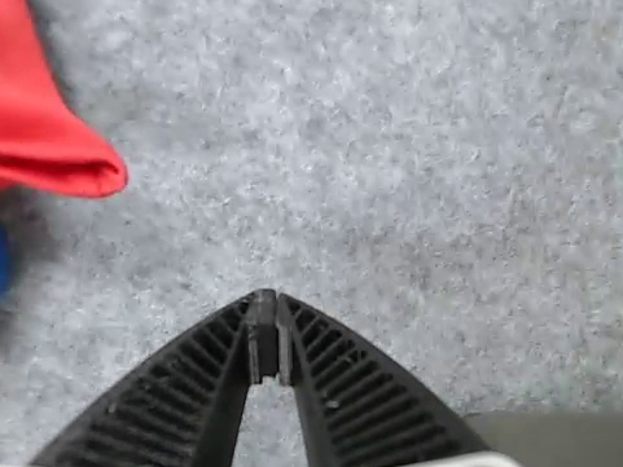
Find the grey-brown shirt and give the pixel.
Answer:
(596,465)

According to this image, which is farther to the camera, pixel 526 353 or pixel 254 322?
pixel 526 353

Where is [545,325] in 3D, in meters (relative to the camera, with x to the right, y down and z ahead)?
(0.066, 0.026, 0.172)

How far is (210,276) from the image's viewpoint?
0.509ft

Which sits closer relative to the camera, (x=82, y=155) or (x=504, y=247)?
(x=82, y=155)

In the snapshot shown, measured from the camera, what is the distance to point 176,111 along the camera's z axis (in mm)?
150

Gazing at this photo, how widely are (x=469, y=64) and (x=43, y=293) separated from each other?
0.417 ft

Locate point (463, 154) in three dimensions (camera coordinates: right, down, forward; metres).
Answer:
(0.042, -0.022, 0.163)

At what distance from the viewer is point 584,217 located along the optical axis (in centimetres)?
17.0

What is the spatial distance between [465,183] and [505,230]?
0.02 meters

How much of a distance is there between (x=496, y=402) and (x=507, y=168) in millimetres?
66

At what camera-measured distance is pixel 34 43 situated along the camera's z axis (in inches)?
5.51

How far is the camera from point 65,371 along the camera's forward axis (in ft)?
0.50

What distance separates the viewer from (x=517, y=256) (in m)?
0.17

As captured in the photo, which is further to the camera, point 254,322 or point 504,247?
point 504,247

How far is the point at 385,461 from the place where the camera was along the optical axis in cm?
8.3

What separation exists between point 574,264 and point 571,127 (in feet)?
0.13

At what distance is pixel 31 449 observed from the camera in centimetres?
15.3
